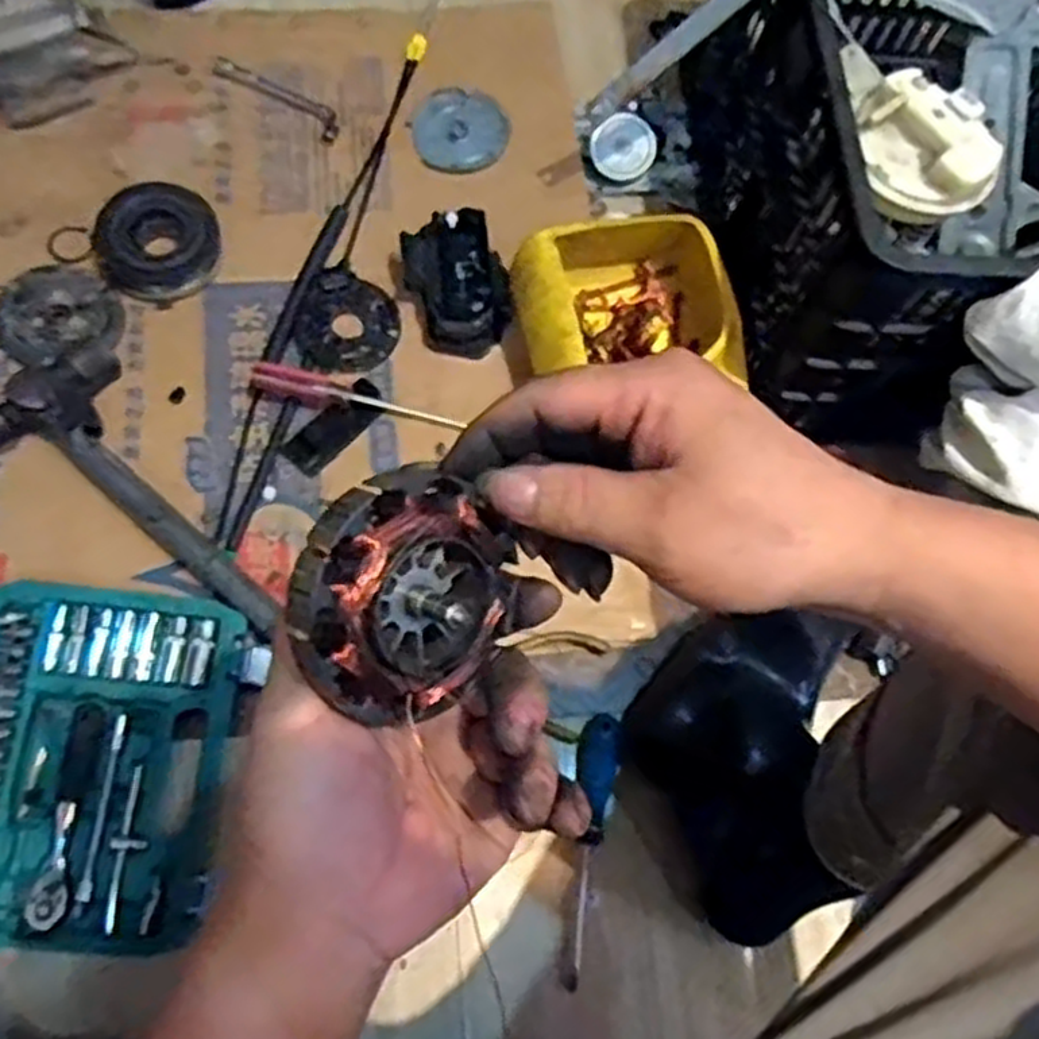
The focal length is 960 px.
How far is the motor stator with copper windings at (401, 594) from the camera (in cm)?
30.0
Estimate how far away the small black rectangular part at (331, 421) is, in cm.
82.6
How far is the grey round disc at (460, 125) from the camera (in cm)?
96.3
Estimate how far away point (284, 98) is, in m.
0.945
